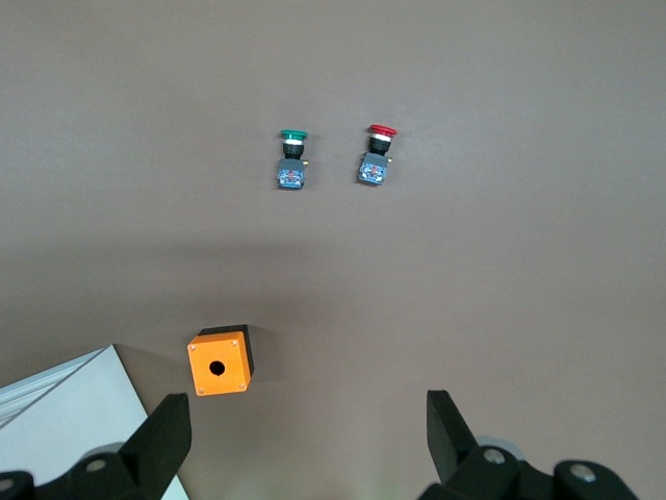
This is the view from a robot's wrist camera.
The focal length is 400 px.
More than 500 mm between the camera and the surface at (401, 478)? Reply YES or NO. YES
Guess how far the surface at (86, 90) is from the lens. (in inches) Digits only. 22.0
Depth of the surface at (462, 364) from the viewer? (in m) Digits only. 0.635
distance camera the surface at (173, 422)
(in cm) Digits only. 13.4
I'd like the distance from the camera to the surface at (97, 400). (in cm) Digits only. 54.6
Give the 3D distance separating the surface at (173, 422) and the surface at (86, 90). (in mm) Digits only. 591
